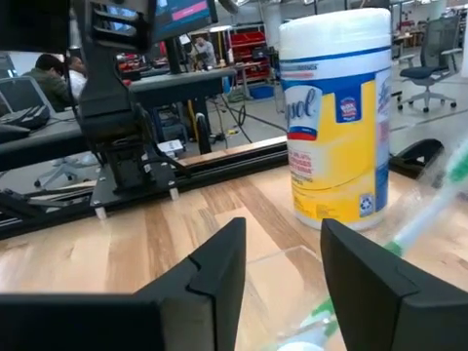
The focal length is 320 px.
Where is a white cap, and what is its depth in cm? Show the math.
Position in the image: (341, 32)
Endpoints: (279, 41), (390, 25)
Apparent span = sqrt((390 - 279)**2 + (41 - 25)**2) = 112 px
Actual span ~ 10.1 cm
Distance = focal length * actual span / apparent span = 320 * 10.1 / 112 = 28.9 cm
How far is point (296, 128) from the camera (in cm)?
31.7
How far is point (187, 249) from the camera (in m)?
0.352
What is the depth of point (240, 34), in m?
5.384
